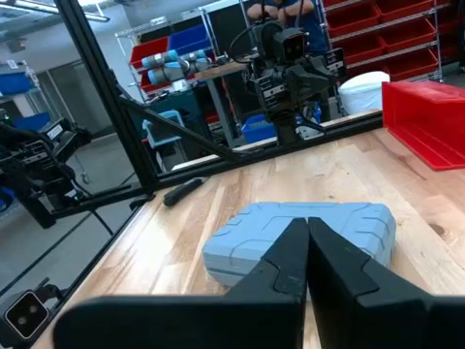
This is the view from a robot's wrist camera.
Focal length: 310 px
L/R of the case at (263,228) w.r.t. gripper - Left.
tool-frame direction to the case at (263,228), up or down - Down.
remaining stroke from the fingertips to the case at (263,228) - 9 in.
